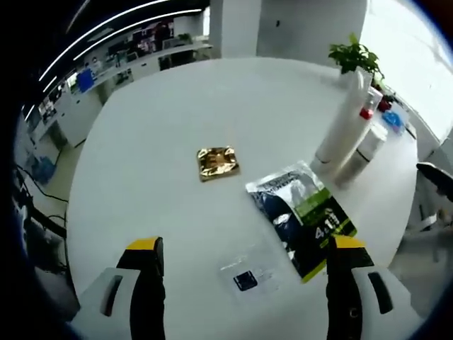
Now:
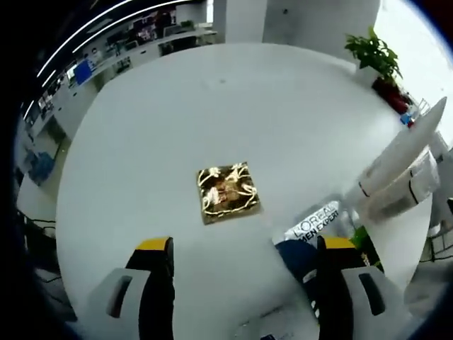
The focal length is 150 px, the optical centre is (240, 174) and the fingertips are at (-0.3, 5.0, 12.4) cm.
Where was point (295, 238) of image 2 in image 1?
[264, 190]
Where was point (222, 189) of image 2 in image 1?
[214, 160]
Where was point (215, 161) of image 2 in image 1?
[209, 143]
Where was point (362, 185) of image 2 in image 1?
[317, 155]
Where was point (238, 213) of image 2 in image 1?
[224, 175]
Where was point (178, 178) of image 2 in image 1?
[184, 155]
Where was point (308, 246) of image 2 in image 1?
[275, 196]
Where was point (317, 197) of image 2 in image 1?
[284, 165]
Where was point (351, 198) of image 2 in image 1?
[312, 166]
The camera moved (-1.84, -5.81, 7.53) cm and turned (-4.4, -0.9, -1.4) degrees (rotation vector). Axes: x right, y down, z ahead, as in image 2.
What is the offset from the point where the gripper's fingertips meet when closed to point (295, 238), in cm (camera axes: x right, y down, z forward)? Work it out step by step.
In image 1: (264, 190)
Lens distortion: too large to triangulate
Depth by eye ~ 13.8 cm
Right of the camera ~ 5.6 cm
Down from the camera ~ 6.6 cm
From the fingertips = (right, down, depth) - fingertips = (5.6, 6.6, 13.8) - (-0.3, 5.0, 12.4) = (5.9, 1.6, 1.4) cm
Is that point where the fingertips would close? no
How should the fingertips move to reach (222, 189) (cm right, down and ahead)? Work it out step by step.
In image 1: (214, 160)
Lens distortion: small
With the camera's turn undone = (214, 160) rotated by (4.4, 0.9, 1.4) degrees = (217, 148)
Parallax in y = 148 - 189 = -41 px
Pixels from centre = 148 - 174 = -26 px
Depth = (focal length * move down - pixels from centre * move ahead) / parallax = (150 * (-5.81) - (-26) * 7.53) / (-41) = (-871.5 - (-195.78)) / (-41) = -675.72 / (-41) = 16.5 cm
Right of the camera = (x - centre x) * depth / focal length = (222 - 240) * 16.5 / 150 = -2.0 cm
Down from the camera = (y - centre y) * depth / focal length = (189 - 174) * 16.5 / 150 = 1.6 cm
From the fingertips = (right, down, depth) - fingertips = (-2.0, 1.6, 16.5) - (-0.3, 5.0, 12.4) = (-1.7, -3.4, 4.1) cm
Is that point where the fingertips would close? no
